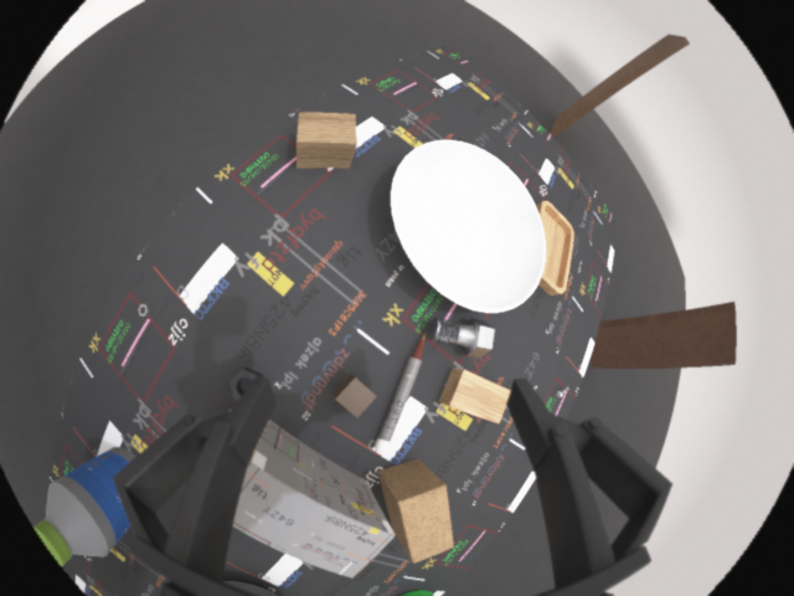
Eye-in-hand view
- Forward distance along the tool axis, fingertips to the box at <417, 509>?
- 0.6 cm
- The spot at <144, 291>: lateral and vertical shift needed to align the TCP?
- 22.0 cm to the left and 1.6 cm up
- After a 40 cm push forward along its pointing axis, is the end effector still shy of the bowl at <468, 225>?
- nope
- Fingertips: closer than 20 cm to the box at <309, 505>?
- yep
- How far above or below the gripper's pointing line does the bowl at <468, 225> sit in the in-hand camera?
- 3.8 cm up
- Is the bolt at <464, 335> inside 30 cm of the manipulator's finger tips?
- yep
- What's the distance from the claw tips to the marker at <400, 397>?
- 12.4 cm
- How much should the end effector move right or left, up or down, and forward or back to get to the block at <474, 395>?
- 7.3 cm to the right, 9.7 cm down and 9.8 cm forward
